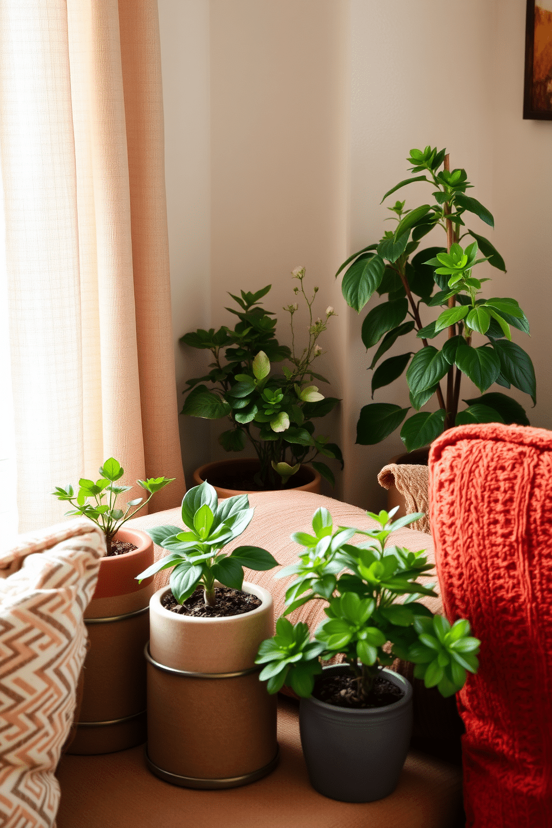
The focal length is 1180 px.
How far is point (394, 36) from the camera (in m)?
2.11
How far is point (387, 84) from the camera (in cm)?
210.9
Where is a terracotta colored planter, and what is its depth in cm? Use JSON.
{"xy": [117, 653], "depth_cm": 119.4}
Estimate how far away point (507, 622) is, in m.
1.04
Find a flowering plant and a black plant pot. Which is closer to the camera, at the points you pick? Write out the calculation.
Flowering plant: at (265, 390), depth ≈ 202.8 cm
Black plant pot: at (356, 744), depth ≈ 105.8 cm
Comparison: 105.8 < 202.8
Closer to the camera: black plant pot
